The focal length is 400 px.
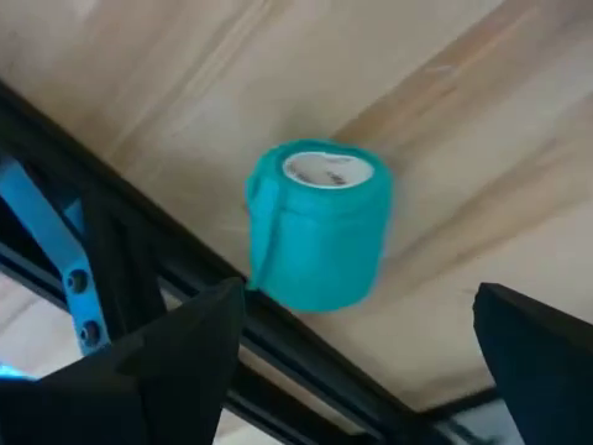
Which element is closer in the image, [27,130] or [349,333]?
[27,130]

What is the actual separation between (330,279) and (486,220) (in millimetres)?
80

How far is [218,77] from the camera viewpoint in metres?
0.153

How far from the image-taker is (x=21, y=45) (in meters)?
0.154

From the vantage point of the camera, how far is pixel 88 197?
16.7cm

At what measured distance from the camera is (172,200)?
0.188 m

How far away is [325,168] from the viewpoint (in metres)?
0.146

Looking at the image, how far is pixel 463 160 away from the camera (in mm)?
160

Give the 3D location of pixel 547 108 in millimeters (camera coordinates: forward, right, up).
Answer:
(144, 95, 43)

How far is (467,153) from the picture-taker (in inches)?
6.25

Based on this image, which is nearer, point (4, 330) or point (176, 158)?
point (176, 158)

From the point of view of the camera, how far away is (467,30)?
13.3 centimetres

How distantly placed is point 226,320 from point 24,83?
0.137m

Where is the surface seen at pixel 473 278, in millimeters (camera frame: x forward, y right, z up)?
(196, 90, -28)

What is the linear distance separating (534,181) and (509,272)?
5.2cm

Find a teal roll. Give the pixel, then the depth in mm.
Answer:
(319, 223), 137 mm

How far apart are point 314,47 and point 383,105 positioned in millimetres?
33
